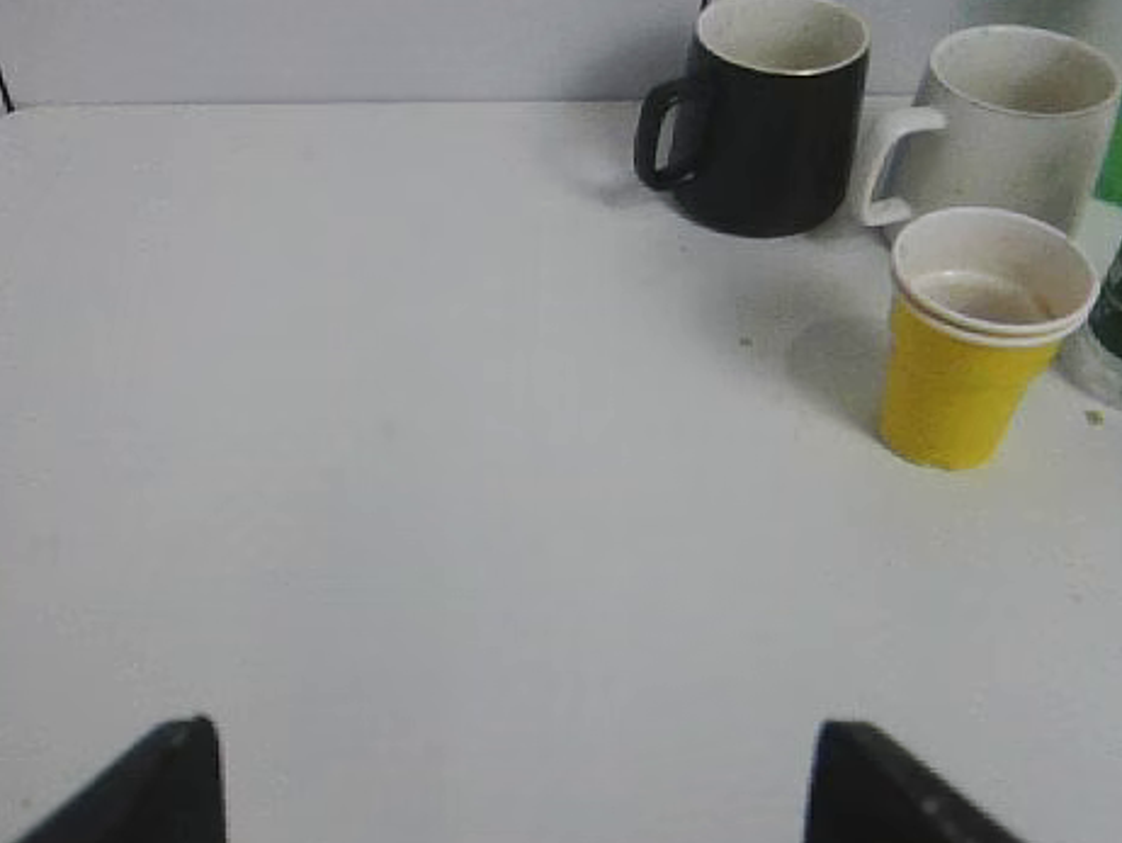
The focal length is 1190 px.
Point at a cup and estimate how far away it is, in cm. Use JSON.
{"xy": [994, 285], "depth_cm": 48.0}
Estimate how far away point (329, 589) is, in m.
0.443
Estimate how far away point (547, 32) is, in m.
0.661
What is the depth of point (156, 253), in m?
0.587
